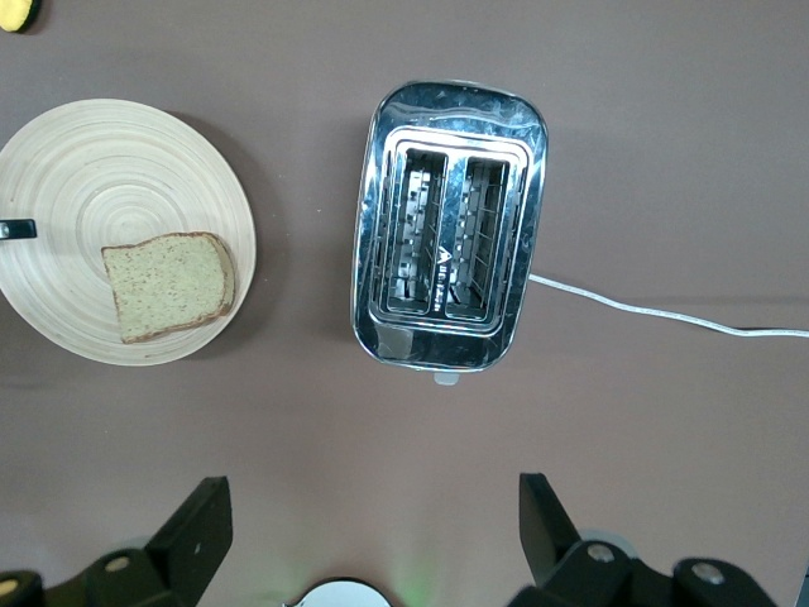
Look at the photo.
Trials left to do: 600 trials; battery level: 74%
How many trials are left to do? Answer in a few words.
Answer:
600 trials
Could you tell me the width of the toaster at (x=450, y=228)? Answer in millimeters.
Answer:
Somewhere near 156 mm.
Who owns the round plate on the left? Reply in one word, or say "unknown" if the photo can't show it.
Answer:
Unknown
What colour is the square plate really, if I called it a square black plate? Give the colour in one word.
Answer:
White
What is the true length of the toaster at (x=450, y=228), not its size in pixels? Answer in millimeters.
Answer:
Estimated 247 mm.
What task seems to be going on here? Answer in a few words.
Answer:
Making toast
